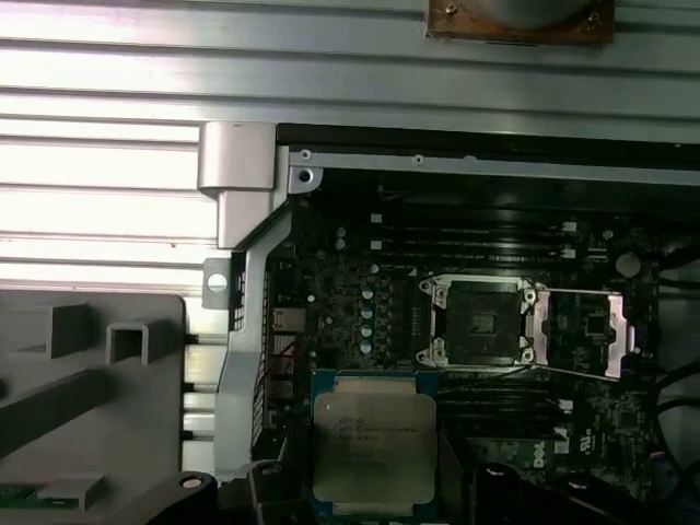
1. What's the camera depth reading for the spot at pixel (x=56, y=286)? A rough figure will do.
0.36 m
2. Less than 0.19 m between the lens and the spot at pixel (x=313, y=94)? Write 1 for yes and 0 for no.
0
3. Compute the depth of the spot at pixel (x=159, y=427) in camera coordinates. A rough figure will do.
0.35 m
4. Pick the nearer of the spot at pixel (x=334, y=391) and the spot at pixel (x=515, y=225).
The spot at pixel (x=334, y=391)
